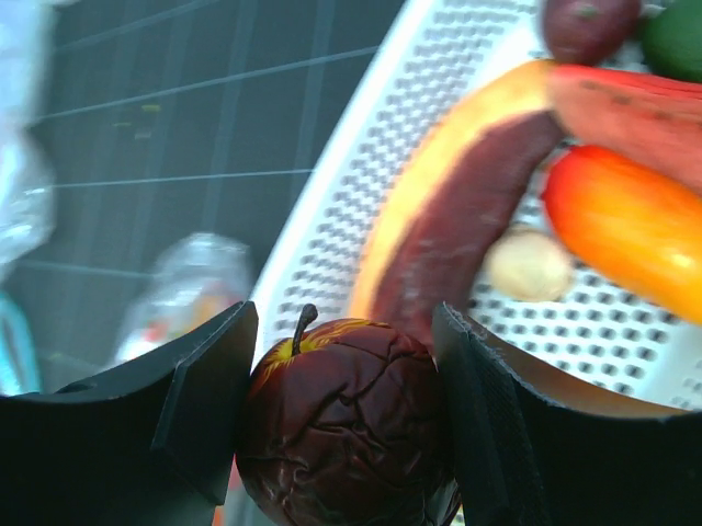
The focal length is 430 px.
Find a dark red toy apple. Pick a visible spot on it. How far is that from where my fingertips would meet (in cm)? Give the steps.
Where the fingertips would meet: pixel (344, 314), depth ~ 14.9 cm
Dark red toy apple: pixel (344, 446), depth ~ 10.1 cm
Forward = object depth - fingertip depth = 10.1 - 14.9 = -4.8 cm
Right of the fingertips ~ 0.1 cm
Down from the fingertips ~ 2.5 cm
Distance = sqrt(forward**2 + right**2 + down**2) = sqrt((-4.8)**2 + 0.1**2 + 2.5**2) = 5.4 cm
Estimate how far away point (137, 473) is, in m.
0.065
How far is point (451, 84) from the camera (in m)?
0.296
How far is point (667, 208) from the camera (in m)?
0.203
